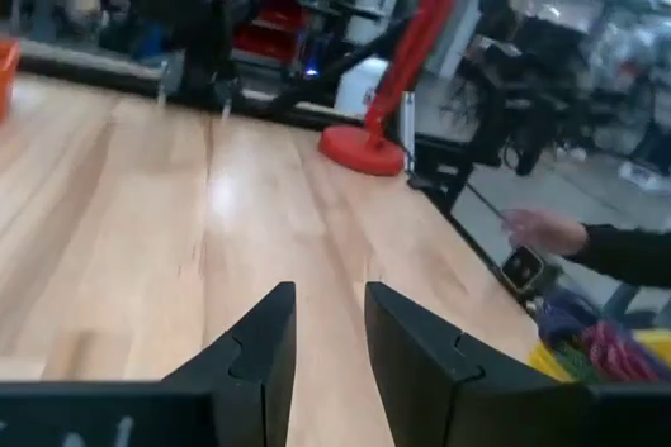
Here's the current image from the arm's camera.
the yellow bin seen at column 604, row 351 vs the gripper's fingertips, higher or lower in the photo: lower
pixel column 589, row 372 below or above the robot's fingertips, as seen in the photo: below
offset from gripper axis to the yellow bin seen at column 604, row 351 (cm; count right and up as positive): [16.4, -8.7]
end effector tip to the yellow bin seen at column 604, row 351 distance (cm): 20.9
